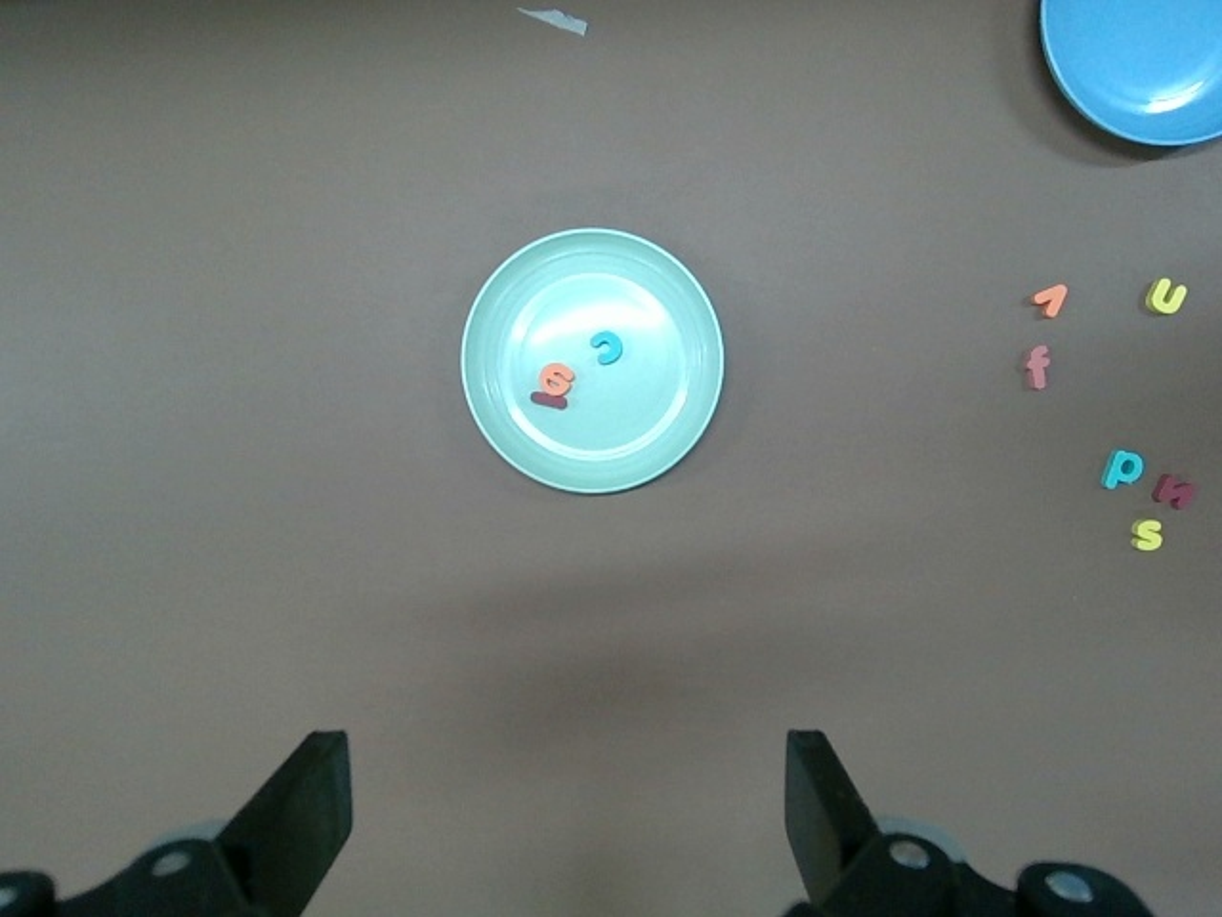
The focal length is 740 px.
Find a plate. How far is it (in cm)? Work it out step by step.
Pixel: (592, 339)
Opposite edges: (592, 228), (592, 491)
Size in the image = 491 − 228 = 263 px
Physical size ≈ 19.8 cm
Distance from the camera = focal length × physical size / size in the image = 740 × 19.8 / 263 = 55.7 cm
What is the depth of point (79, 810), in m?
0.618
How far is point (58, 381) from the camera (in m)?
0.585
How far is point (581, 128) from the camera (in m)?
0.566
